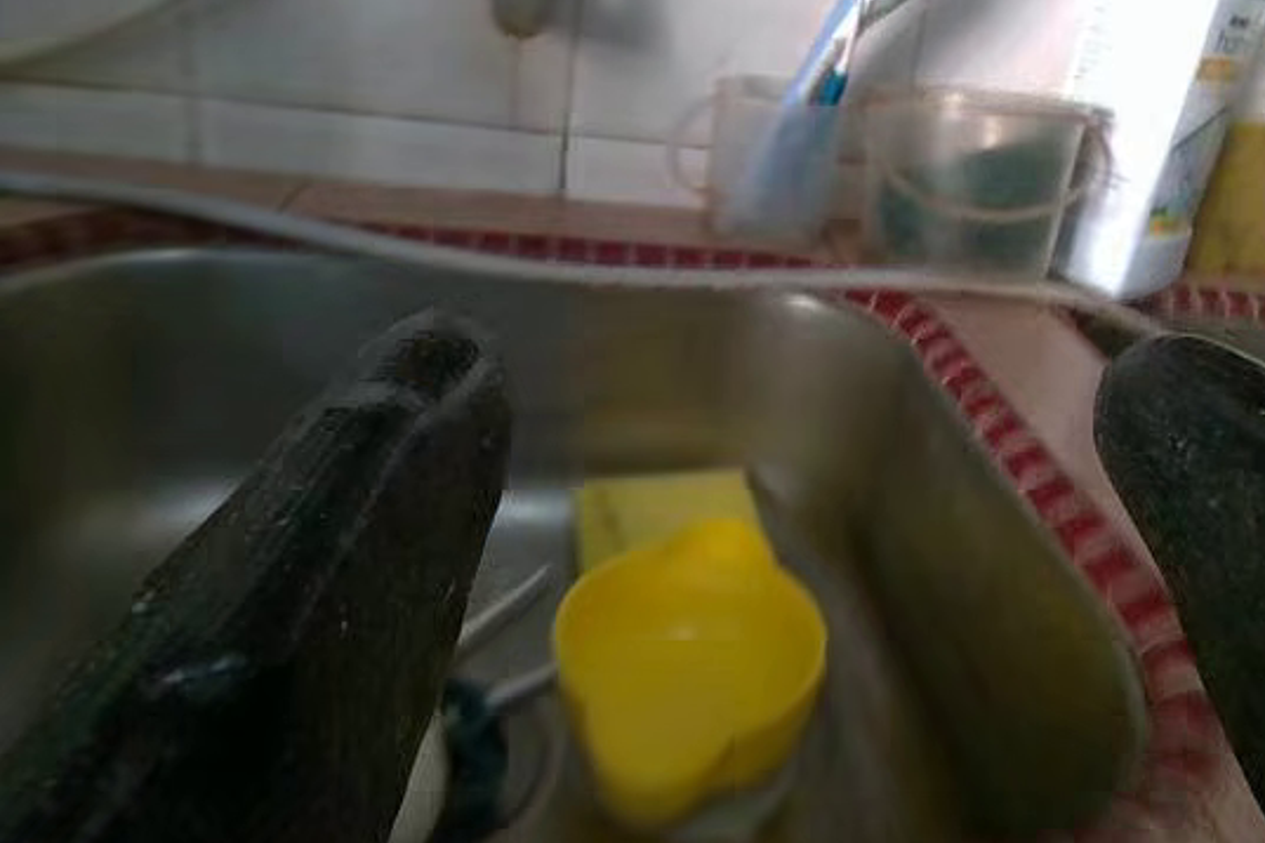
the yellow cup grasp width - 104 millimeters
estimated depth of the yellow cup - 364 millimeters
